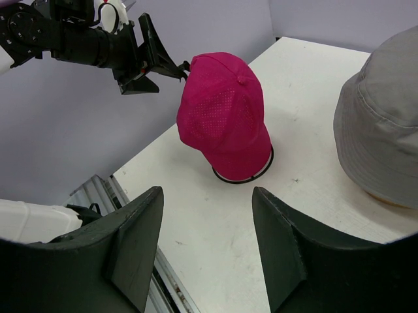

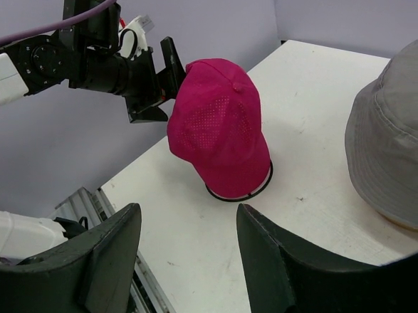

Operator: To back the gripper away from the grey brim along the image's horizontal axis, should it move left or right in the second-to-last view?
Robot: left
